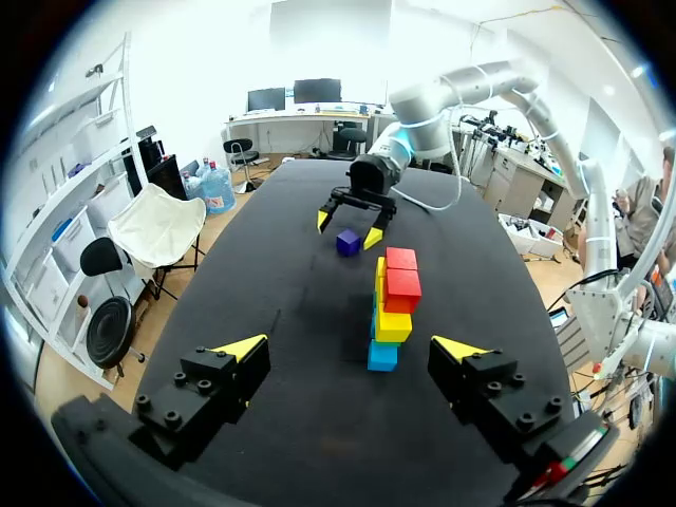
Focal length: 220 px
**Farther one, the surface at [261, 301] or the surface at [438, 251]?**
The surface at [438, 251] is further.

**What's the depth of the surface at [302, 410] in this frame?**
The depth is 205 mm.

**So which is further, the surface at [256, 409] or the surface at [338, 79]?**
That's the surface at [338, 79].

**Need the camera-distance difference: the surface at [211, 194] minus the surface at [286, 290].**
Roughly 1364 mm farther from the camera.

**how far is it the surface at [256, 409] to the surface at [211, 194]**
My estimate is 2025 mm.

